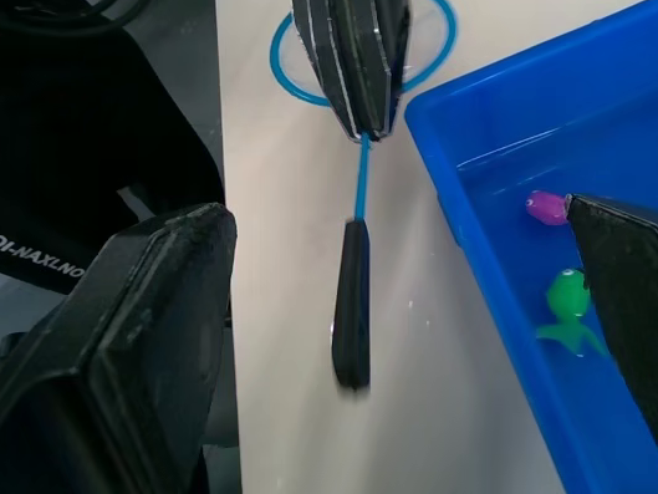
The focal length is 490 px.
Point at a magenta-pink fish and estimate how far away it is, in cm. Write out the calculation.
Location: (546, 207)
Opposite edges: (546, 192), (546, 224)
Size in pixels = 224 − 192 = 32 px
Real size ≈ 1.7 cm
Distance from the camera = focal length × real size ÷ size in pixels = 490 × 1.7 ÷ 32 = 26.0 cm
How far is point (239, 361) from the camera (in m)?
0.290
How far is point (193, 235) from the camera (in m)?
0.076
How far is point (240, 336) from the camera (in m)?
0.300
